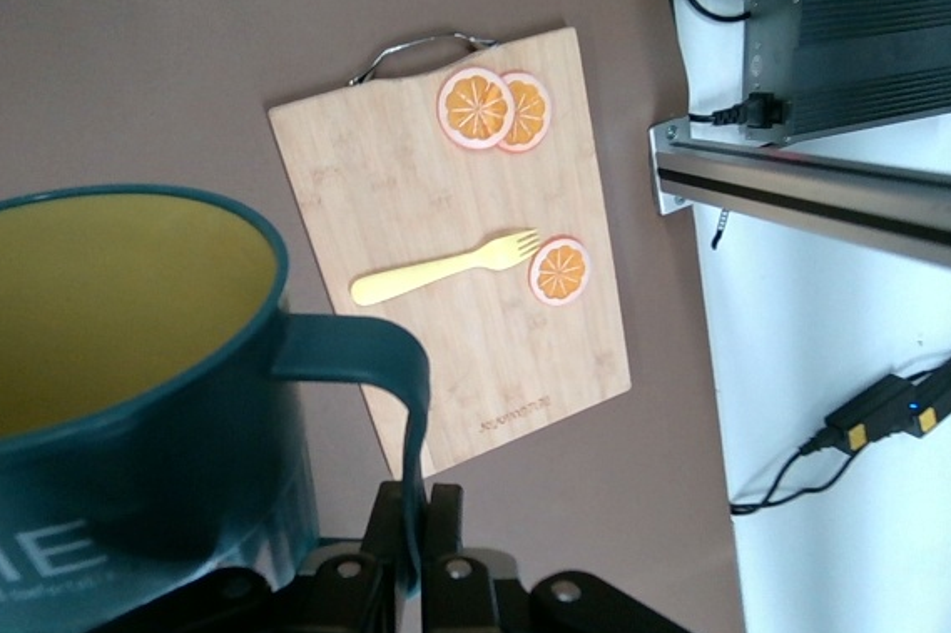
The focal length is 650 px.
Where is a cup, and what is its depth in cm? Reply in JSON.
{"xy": [114, 351], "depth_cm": 16.0}
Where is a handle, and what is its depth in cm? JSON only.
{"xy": [460, 35], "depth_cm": 47.0}
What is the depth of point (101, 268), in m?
0.151
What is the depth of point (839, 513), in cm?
82.6
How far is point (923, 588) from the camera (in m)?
0.958
